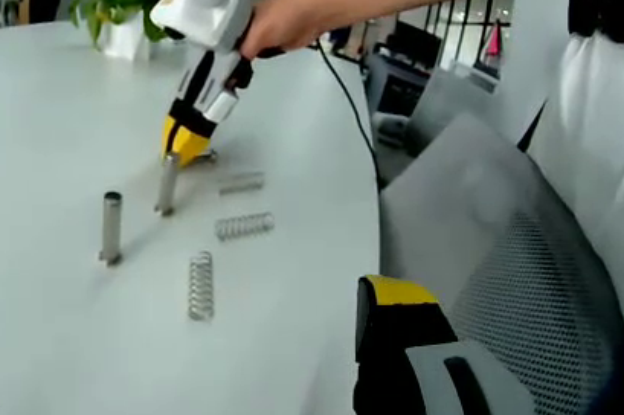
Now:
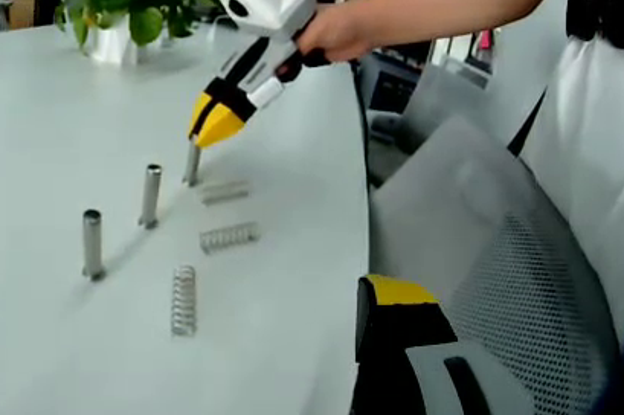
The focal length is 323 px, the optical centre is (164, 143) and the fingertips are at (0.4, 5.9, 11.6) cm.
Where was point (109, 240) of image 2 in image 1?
[127, 224]
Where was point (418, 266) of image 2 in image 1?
[426, 263]
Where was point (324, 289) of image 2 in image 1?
[336, 278]
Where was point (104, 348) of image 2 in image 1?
[119, 333]
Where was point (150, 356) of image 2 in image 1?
[164, 342]
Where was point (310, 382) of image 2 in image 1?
[312, 371]
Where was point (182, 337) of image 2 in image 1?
[198, 322]
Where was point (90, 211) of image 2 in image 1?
[110, 193]
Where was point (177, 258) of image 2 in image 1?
[194, 244]
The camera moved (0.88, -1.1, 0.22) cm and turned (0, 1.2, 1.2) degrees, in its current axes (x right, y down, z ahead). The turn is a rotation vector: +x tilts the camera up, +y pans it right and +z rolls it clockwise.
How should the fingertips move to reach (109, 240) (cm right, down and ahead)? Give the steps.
Same point in image 1: (127, 224)
Lens distortion: too large to triangulate
Depth by eye: about 25.3 cm
Right of the camera: about -4.6 cm
Down from the camera: about 7.9 cm
From the fingertips = (right, down, depth) - fingertips = (-4.6, 7.9, 25.3) - (0.4, 5.9, 11.6) = (-5.0, 2.0, 13.7) cm
Would closing now pinch that exact spot? no
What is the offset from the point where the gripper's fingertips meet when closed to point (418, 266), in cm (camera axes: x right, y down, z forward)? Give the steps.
Same point in image 1: (426, 263)
Lens distortion: too large to triangulate
Depth by eye: about 21.3 cm
Right of the camera: about 23.5 cm
Down from the camera: about 11.4 cm
From the fingertips = (right, down, depth) - fingertips = (23.5, 11.4, 21.3) - (0.4, 5.9, 11.6) = (23.1, 5.5, 9.7) cm
Would closing now pinch that exact spot? no
